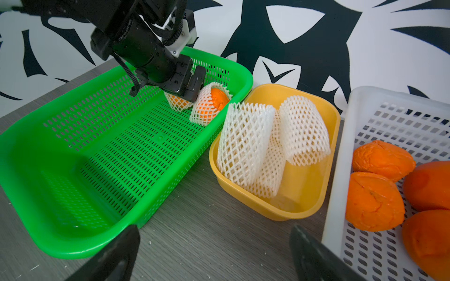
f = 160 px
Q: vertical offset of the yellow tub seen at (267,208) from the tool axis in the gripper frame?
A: Down: 6.5 centimeters.
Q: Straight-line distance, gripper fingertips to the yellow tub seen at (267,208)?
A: Approx. 11.6 centimeters.
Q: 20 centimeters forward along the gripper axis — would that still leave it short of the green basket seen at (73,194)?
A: No.
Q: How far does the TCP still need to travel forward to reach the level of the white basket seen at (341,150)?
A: Approx. 9.9 centimeters.
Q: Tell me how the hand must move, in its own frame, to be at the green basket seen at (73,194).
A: Left: 21.7 centimeters; down: 8.4 centimeters; forward: 11.4 centimeters.
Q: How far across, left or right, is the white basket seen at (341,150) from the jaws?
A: Right: 14.5 centimeters.
